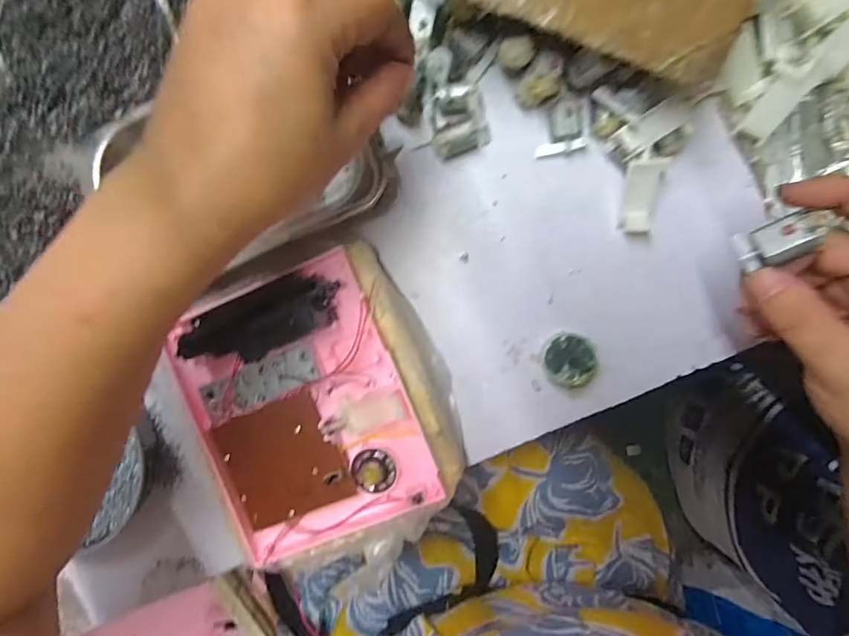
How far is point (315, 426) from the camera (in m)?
0.28
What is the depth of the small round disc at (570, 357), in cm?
31.1
